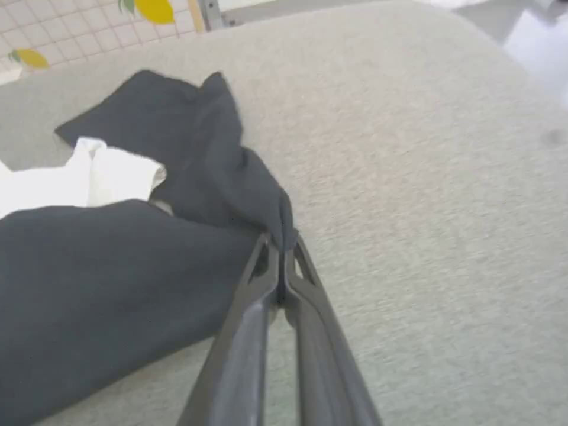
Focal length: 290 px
Could you check which is nearer to the camera, the spot at (512, 178) or the spot at (25, 329)? Return JSON.
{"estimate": "spot at (25, 329)"}

Okay, how far behind the spot at (231, 165) does the spot at (278, 33) sit in cm? A rough figure will do. Return JSON.
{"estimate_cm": 11}

Distance of the spot at (445, 124) from the lens in cm? A rough figure will do. Return JSON.
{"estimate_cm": 22}

Which of the spot at (538, 257) and the spot at (387, 134) is at the front, depth-wise? Return JSON.
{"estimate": "spot at (538, 257)"}

